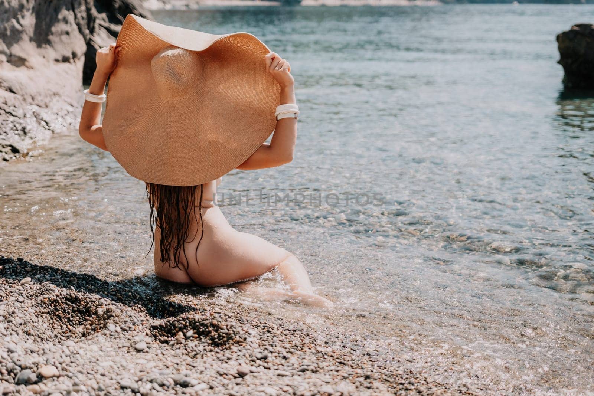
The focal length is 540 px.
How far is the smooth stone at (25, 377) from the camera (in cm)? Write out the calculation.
Endpoints: (15, 378), (36, 378)
Physical size ~ 9.2 cm
Size in the image = 36 - 15 = 21 px
Distance from the camera = focal length * physical size / size in the image = 540 * 9.2 / 21 = 236.6 cm
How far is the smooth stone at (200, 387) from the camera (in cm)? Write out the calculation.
Endpoints: (192, 389), (209, 385)
Physical size ~ 7.5 cm
Size in the image = sqrt((209 - 192)**2 + (389 - 385)**2) = 17 px
Distance from the camera = focal length * physical size / size in the image = 540 * 7.5 / 17 = 238.2 cm
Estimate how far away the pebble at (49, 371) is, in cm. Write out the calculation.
Endpoints: (37, 372), (58, 372)
Physical size ~ 9.2 cm
Size in the image = 58 - 37 = 21 px
Distance from the camera = focal length * physical size / size in the image = 540 * 9.2 / 21 = 236.6 cm
